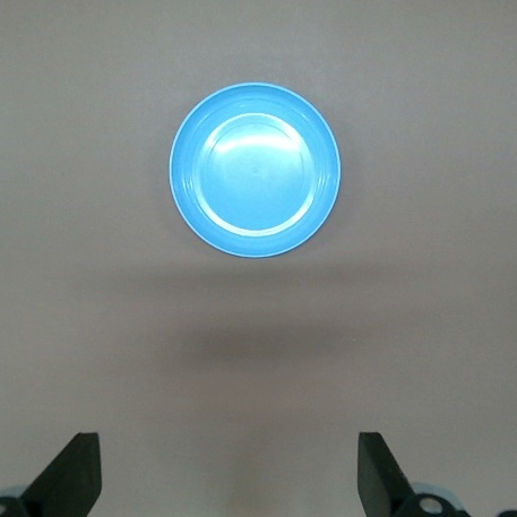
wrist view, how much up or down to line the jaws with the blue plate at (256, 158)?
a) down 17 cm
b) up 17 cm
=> b) up 17 cm
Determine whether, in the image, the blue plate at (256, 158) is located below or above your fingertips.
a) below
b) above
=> b) above
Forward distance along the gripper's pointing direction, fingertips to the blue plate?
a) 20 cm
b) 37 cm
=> b) 37 cm
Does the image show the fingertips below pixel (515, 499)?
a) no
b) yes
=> a) no
